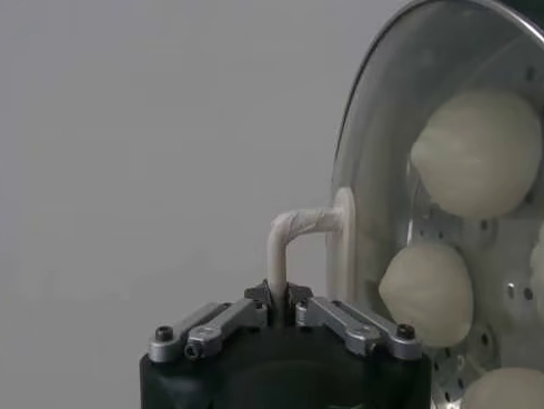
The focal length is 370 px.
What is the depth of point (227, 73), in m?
0.52
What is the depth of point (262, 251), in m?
0.51
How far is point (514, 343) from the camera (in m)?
0.21
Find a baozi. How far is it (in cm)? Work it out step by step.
Location: (477, 152)
Opposite edges: (443, 210), (517, 96)
Span in the image = sqrt((517 - 443)^2 + (210 - 96)^2) = 136 px
Actual span ≈ 7.8 cm
Distance = focal length * actual span / span in the image = 370 * 7.8 / 136 = 21.2 cm
